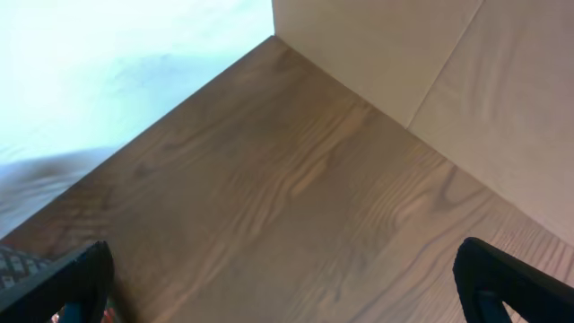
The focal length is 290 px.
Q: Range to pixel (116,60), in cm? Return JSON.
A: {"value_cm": 50.5}
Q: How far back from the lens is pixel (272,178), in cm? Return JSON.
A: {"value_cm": 59.2}
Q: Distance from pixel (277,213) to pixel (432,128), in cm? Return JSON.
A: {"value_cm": 34.2}
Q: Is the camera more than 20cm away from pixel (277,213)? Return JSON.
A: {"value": true}
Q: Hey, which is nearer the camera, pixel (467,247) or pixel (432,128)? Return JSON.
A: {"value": "pixel (467,247)"}
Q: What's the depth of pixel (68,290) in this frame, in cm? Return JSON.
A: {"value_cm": 7.2}
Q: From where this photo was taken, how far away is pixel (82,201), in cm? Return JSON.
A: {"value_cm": 59.8}
